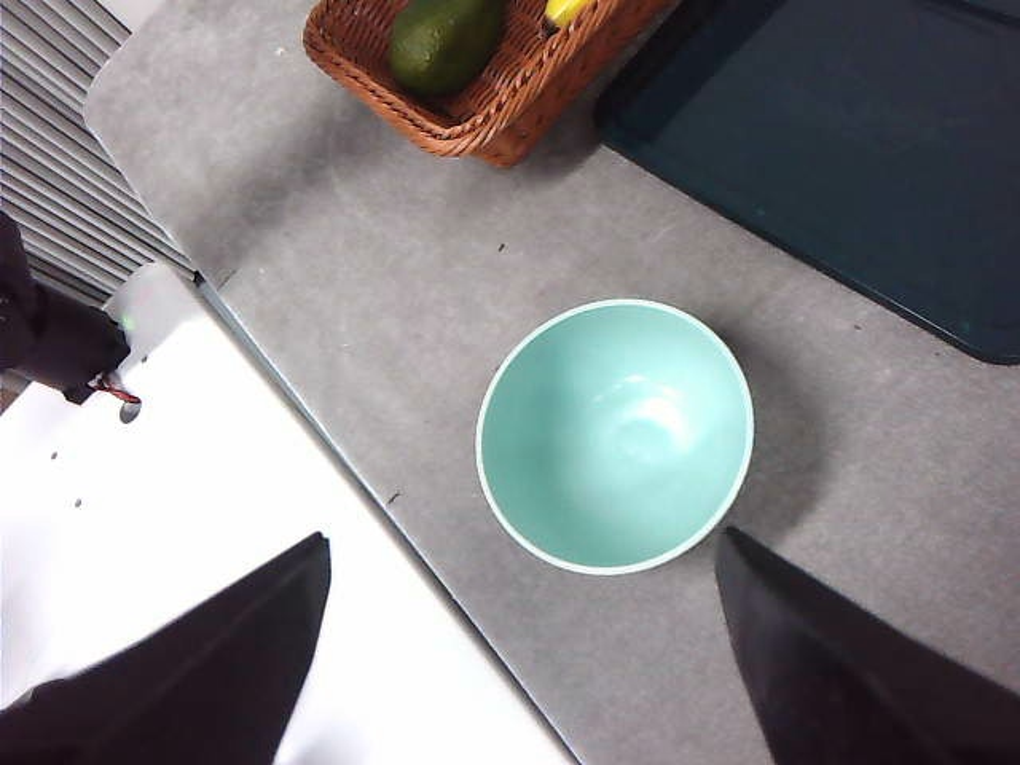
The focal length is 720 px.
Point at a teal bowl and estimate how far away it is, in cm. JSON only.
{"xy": [617, 435], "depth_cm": 35.7}
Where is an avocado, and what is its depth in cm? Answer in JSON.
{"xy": [443, 39], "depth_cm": 44.7}
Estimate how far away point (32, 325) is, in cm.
45.7
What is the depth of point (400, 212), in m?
0.470
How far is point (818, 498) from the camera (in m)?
0.316
